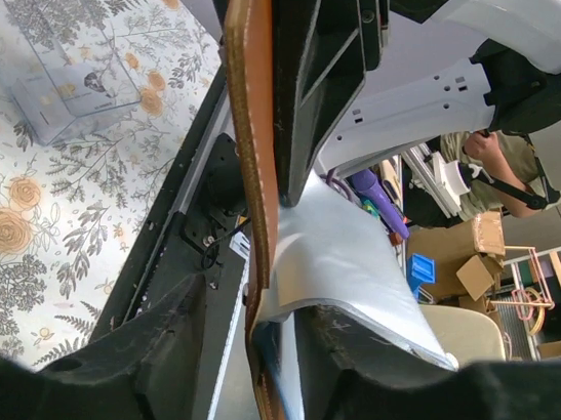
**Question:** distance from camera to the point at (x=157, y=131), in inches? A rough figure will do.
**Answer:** 21 in.

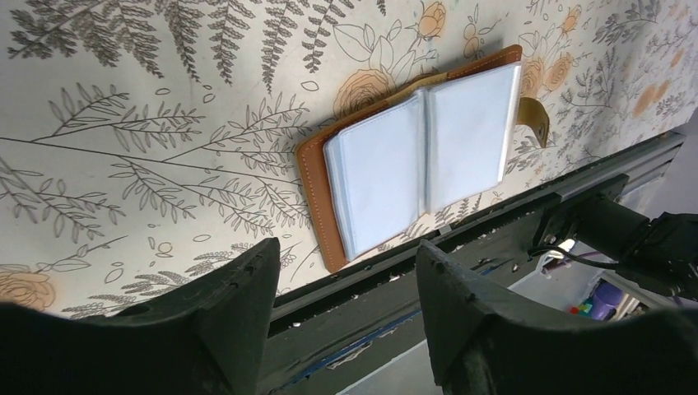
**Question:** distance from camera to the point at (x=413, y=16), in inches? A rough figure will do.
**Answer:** 7 in.

